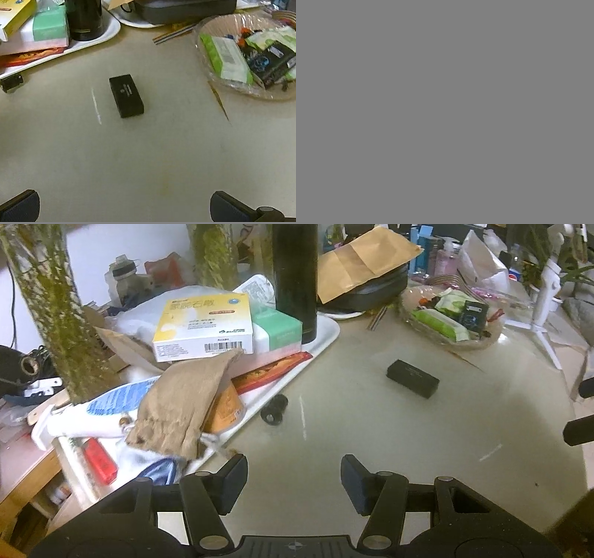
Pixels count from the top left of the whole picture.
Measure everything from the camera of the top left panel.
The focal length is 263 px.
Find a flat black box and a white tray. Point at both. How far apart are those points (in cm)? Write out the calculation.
Flat black box: at (127, 96), depth ≈ 34.4 cm
White tray: at (110, 32), depth ≈ 45.8 cm
Difference across the image ≈ 13.7 cm
Depth difference = 45.8 - 34.4 = 11.4 cm
Distance = √(difference across the image² + depth difference²) = √(13.7² + 11.4²) = 17.8 cm
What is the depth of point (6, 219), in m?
0.09
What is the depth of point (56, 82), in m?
0.40
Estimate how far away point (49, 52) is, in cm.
41.9
